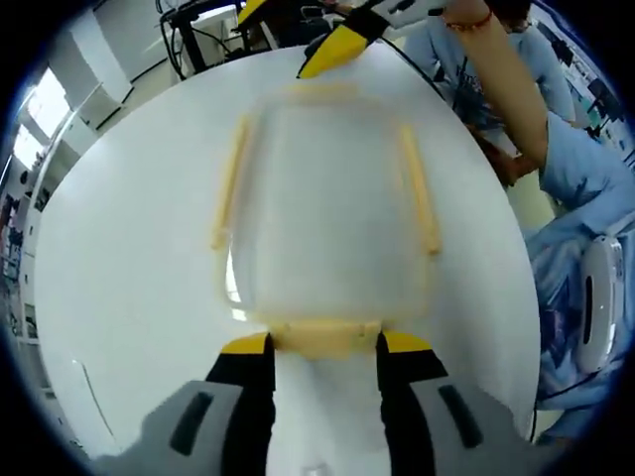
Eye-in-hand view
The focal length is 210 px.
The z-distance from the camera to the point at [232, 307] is 13cm.
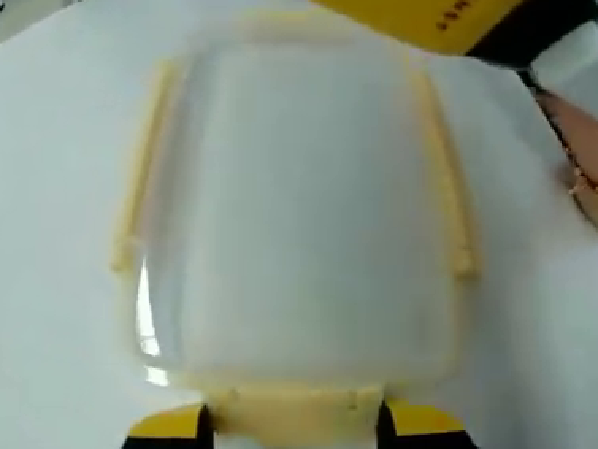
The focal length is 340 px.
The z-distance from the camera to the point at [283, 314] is 13cm.
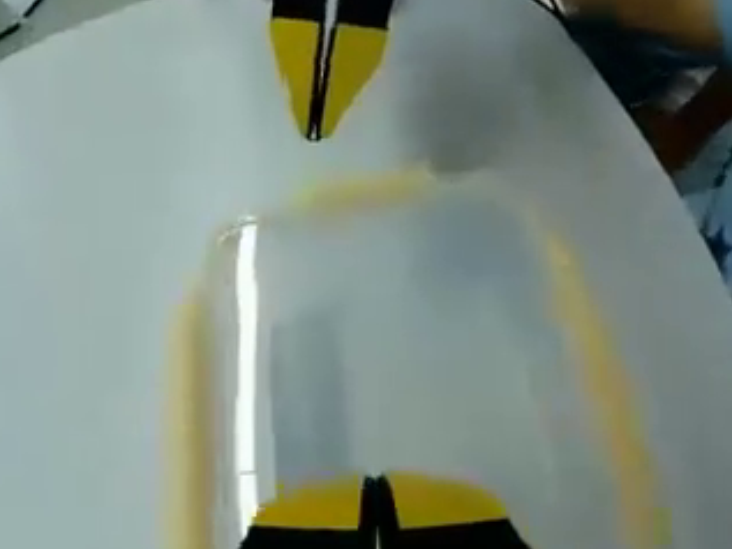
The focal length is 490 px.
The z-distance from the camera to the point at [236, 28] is 62cm.
